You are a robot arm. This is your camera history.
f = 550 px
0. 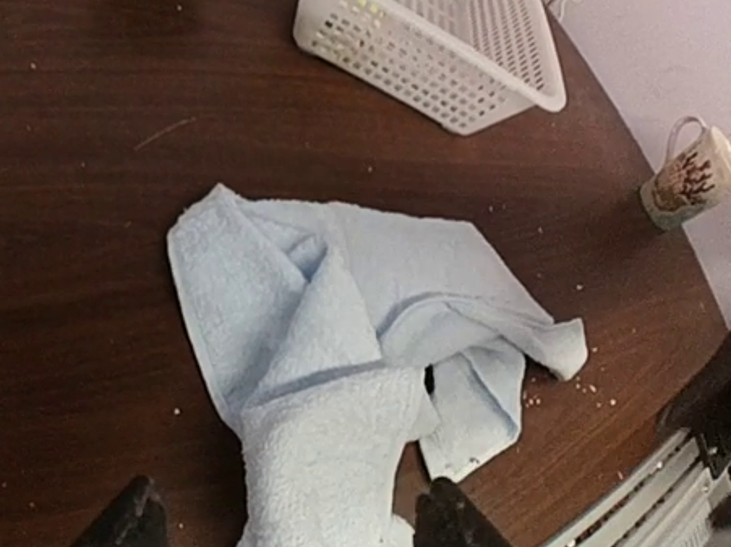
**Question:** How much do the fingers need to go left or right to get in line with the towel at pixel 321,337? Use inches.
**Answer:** 0.6 in right

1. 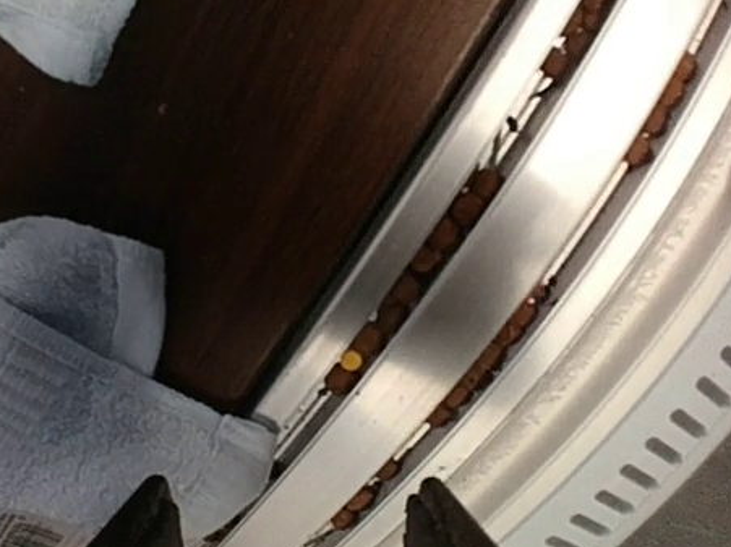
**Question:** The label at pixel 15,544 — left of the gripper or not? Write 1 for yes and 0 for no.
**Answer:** 1

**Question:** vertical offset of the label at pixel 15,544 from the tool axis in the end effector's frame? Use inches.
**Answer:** 1.1 in down

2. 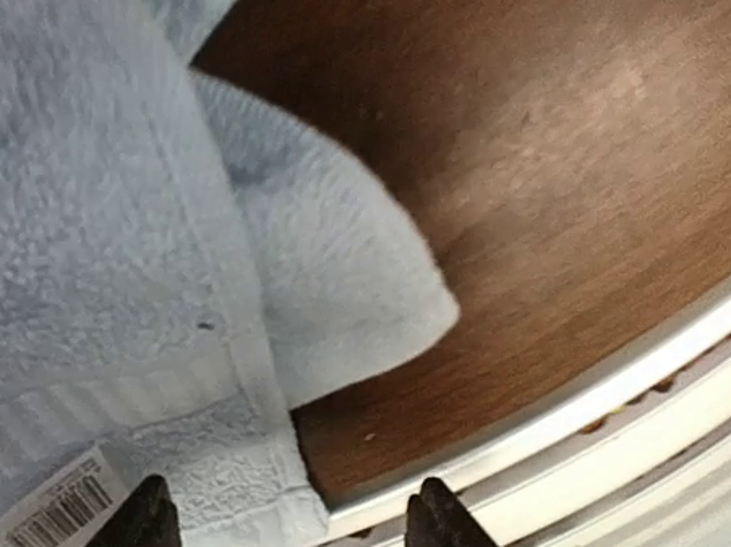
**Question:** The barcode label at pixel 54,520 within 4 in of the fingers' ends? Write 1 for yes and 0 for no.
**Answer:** 1

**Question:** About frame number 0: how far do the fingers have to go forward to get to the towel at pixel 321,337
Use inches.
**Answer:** 6.5 in

